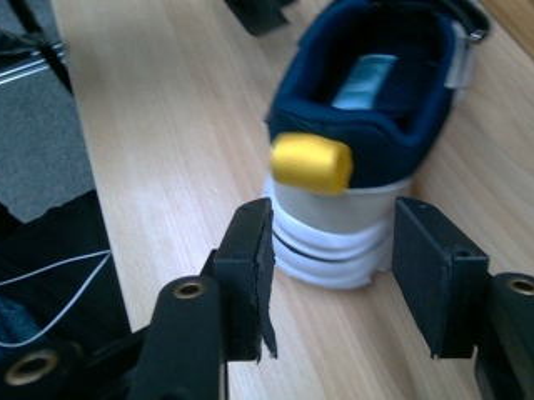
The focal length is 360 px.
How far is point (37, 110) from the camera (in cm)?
109.2
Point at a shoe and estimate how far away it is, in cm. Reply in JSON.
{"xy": [376, 79], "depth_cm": 15.8}
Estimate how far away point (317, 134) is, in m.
0.140
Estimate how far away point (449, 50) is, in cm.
14.9
